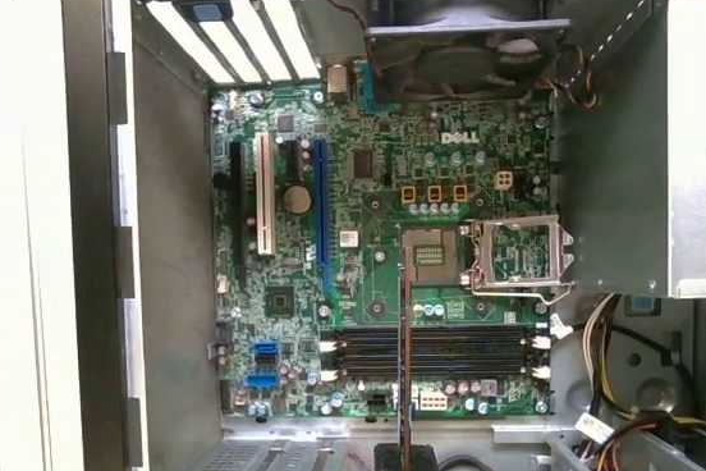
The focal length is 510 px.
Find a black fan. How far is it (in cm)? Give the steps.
Location: (445, 45)
Opposite edges: (371, 46), (556, 46)
Apparent size = 556 − 371 = 185 px
Real size ≈ 8.7 cm
Depth = focal length × real size / apparent size = 510 × 8.7 / 185 = 24.0 cm
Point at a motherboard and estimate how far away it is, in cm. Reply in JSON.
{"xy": [334, 183], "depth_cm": 36.6}
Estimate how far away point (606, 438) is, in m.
0.330
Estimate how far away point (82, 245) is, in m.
0.218
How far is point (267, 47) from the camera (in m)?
0.307
